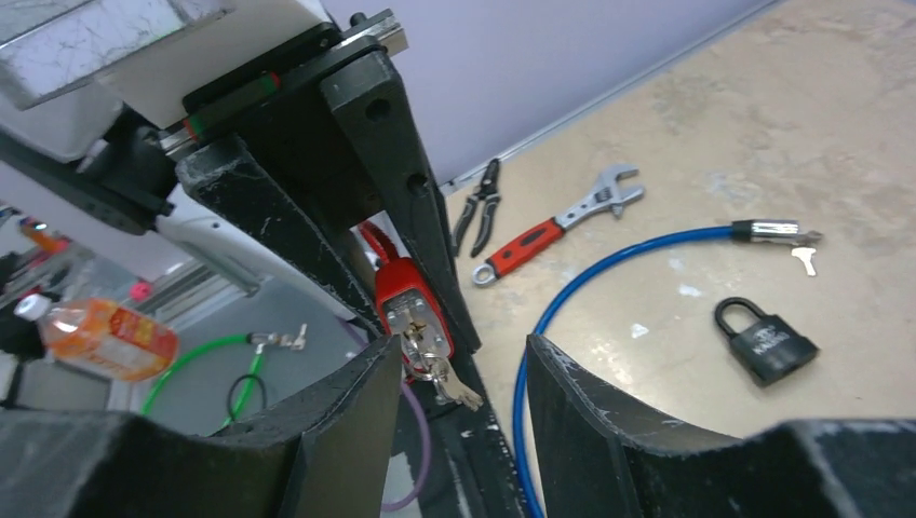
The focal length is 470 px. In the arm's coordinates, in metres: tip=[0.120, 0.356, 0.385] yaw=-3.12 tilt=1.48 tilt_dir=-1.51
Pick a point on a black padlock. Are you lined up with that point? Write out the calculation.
Black padlock: pixel (771, 350)
Spot straight below the gripper: below the image
Error right in the image ~ 0.162 m
Error up in the image ~ 0.127 m
Image right, in the arm's axes = (cos(yaw), sin(yaw)) = (cos(-3.12), sin(-3.12)) = (-1.000, -0.022)
Image up, in the arm's axes = (-sin(yaw), cos(yaw)) = (0.022, -1.000)
Move = error right * image right + error up * image up = 0.162 * (-1.000, -0.022) + 0.127 * (0.022, -1.000) = (-0.159, -0.131) m
New position = tip + move = (0.120, 0.356) + (-0.159, -0.131) = (-0.039, 0.225) m
Length of the move = sqrt((-0.159)**2 + (-0.131)**2) = 0.206 m
Lined up (within 0.02 m)? 0.206 >= 0.02, so no
